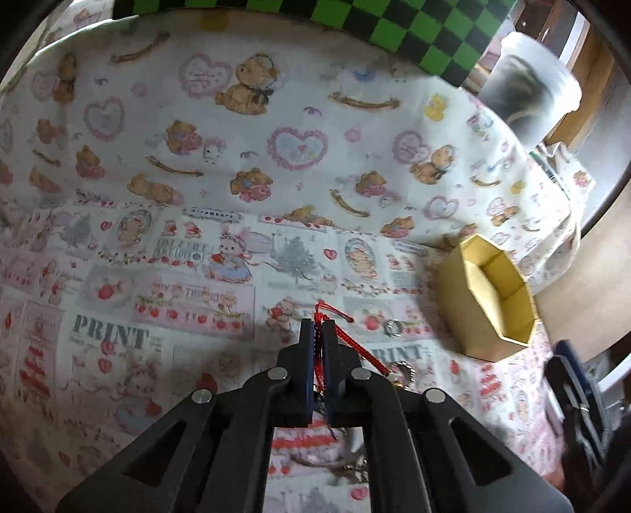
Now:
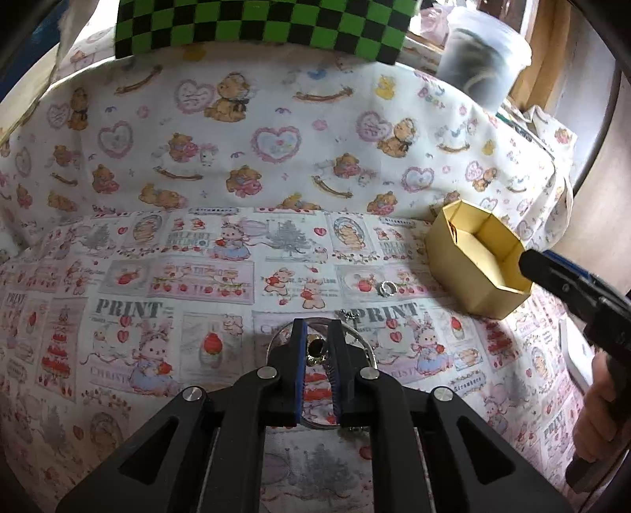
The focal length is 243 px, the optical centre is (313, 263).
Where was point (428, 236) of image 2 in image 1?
[440, 268]
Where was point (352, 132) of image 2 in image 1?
[387, 150]
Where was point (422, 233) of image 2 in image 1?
[433, 264]
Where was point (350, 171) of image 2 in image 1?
[373, 190]
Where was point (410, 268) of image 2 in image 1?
[418, 305]
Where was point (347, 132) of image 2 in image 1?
[382, 149]
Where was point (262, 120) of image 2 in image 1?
[285, 119]
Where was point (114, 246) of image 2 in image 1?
[96, 245]
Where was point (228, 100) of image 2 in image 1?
[248, 88]
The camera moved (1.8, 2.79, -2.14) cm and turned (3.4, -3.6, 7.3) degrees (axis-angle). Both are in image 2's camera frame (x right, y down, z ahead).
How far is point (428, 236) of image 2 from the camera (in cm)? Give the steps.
Same point in image 1: (440, 268)
Lens distortion: too large to triangulate
Depth by eye ≈ 21.7 cm
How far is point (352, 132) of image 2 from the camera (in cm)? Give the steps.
Same point in image 1: (387, 150)
Lens distortion: too large to triangulate
Depth by eye ≈ 16.2 cm
